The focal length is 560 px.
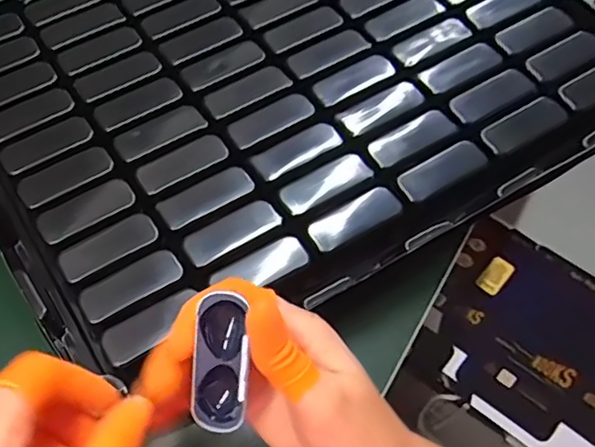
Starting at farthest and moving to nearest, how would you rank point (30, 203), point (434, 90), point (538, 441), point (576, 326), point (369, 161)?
point (576, 326)
point (538, 441)
point (434, 90)
point (369, 161)
point (30, 203)

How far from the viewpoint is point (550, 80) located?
0.460 metres

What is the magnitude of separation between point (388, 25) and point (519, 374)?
0.723 meters

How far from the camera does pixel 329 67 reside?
0.438 meters

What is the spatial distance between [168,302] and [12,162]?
0.490 feet

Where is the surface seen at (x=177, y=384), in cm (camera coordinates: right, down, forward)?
(-5.2, 6.9, 22.9)

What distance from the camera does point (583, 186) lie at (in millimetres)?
1547

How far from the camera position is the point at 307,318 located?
250mm

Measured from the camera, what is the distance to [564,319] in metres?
1.118

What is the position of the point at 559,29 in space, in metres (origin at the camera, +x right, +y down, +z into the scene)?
(0.184, -0.139, 0.483)

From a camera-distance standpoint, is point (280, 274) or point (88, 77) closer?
point (280, 274)

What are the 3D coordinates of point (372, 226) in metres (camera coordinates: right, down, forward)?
(0.043, 0.004, 0.373)

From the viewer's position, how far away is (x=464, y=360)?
0.997m

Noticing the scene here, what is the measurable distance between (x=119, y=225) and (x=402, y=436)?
20.3 cm

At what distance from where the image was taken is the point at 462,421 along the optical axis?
998 millimetres

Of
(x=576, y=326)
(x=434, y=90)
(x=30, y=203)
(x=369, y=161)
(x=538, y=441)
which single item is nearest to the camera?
(x=30, y=203)

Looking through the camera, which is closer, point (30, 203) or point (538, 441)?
point (30, 203)

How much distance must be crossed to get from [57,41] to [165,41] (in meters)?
0.083

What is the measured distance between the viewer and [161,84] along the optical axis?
410 millimetres

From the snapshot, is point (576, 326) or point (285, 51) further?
point (576, 326)

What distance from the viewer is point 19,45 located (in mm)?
410

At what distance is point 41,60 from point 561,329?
100.7 cm

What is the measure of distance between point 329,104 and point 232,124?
0.238 feet
